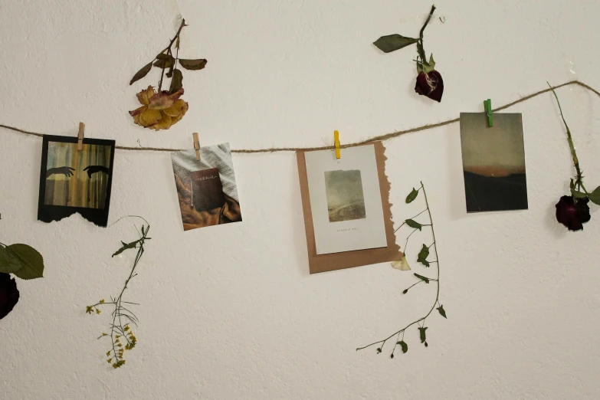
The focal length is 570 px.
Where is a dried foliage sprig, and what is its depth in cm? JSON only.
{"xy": [419, 277], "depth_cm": 80.2}
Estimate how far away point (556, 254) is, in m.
0.823
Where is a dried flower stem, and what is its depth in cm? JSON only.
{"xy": [405, 290], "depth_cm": 80.2}
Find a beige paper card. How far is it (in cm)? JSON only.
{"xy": [348, 212], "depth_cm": 79.7}
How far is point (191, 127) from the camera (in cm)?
79.7
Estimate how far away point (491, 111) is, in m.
0.814
